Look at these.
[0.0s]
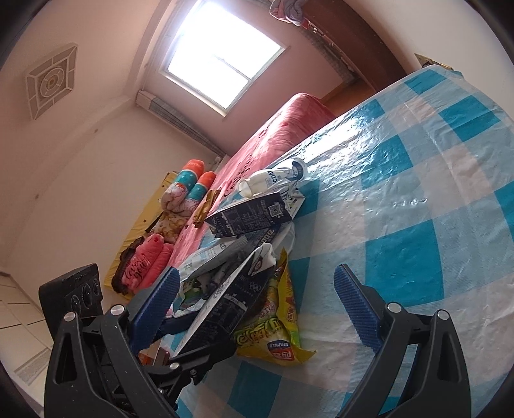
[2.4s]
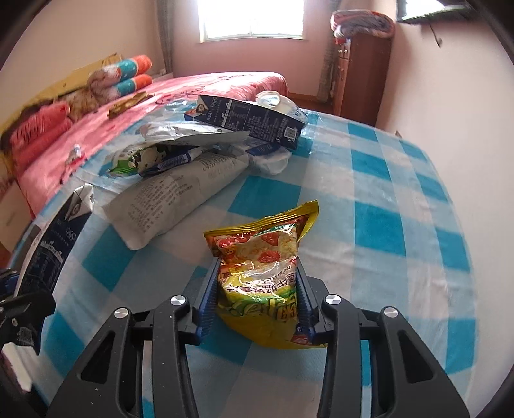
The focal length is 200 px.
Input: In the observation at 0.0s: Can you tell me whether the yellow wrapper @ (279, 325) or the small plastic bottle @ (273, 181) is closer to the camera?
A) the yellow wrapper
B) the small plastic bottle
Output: A)
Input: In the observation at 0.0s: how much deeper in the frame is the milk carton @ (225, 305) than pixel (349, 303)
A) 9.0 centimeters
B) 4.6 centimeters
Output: B)
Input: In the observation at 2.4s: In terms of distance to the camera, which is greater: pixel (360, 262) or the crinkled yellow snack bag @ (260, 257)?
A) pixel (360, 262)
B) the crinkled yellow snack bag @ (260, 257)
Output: A)
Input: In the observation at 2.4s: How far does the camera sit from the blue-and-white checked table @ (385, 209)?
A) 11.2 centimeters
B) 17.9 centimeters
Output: B)
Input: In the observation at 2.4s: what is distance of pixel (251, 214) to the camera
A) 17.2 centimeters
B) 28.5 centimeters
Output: A)
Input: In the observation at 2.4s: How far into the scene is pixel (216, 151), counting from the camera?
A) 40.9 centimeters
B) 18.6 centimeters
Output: B)
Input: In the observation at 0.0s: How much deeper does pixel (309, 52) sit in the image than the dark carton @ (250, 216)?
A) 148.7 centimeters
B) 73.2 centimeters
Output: A)
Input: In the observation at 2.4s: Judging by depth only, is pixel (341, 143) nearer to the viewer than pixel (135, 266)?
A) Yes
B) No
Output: B)
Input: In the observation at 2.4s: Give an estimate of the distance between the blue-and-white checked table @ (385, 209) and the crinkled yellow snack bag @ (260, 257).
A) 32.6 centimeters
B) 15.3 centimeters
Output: B)
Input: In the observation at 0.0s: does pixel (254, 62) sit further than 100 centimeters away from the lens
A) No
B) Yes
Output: B)
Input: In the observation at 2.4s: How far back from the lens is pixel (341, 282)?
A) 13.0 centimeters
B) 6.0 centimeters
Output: A)
